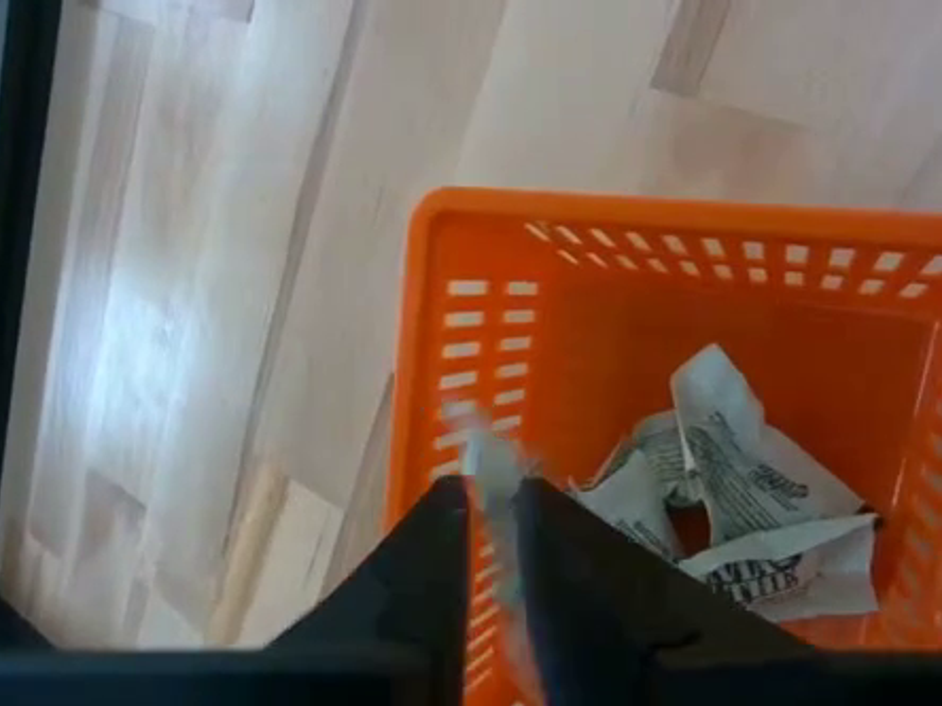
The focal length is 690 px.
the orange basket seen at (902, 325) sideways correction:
Right by 3.6 inches
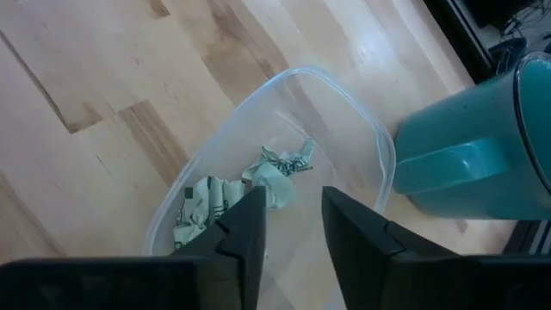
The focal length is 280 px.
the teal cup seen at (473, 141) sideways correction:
Right by 4.1 inches
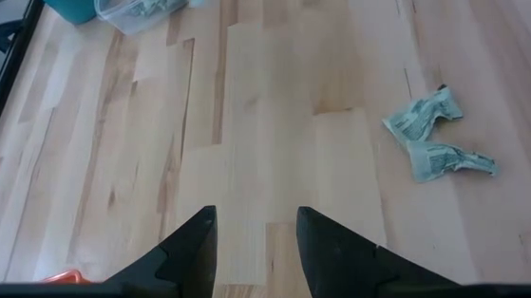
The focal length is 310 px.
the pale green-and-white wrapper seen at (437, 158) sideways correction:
Right by 5.2 inches
